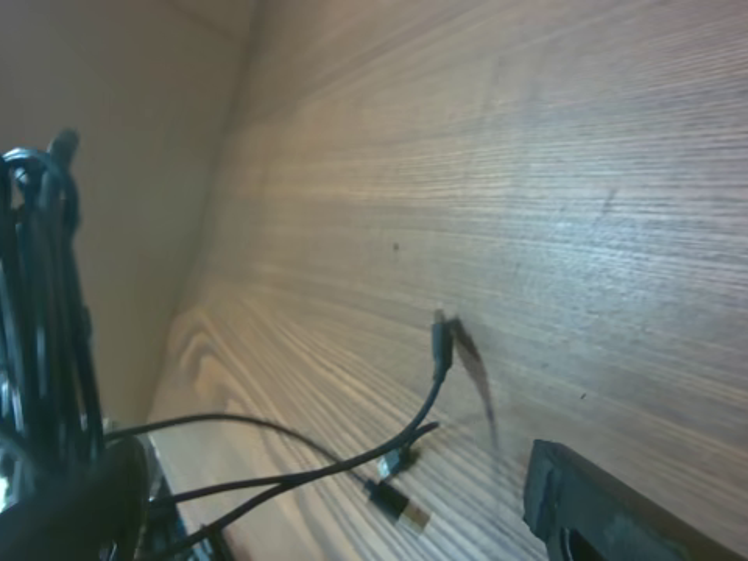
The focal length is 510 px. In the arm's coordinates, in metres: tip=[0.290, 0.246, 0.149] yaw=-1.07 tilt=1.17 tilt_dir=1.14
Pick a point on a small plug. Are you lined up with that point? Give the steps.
Small plug: at (391, 501)
Spot straight below the gripper: (711, 479)
Error right in the image ≈ -0.182 m
Error up in the image ≈ -0.010 m
Image right, in the arm's axes = (cos(yaw), sin(yaw)) = (cos(-1.07), sin(-1.07)) = (0.480, -0.877)
Image up, in the arm's axes = (-sin(yaw), cos(yaw)) = (0.877, 0.480)
Move = error right × image right + error up × image up = -0.182 × (0.480, -0.877) + (-0.010) × (0.877, 0.480) = (-0.096, 0.155) m
Target = tip + move = (0.290, 0.246) + (-0.096, 0.155) = (0.194, 0.401) m
Distance to move = √((-0.096)² + 0.155²) = 0.182 m
Lined up (within 0.02 m)? 0.182 ≥ 0.02, so no
